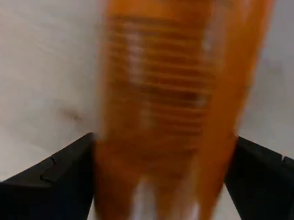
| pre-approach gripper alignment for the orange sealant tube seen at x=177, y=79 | 0.004m right and 0.034m up |
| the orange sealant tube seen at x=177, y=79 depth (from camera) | 0.082m |
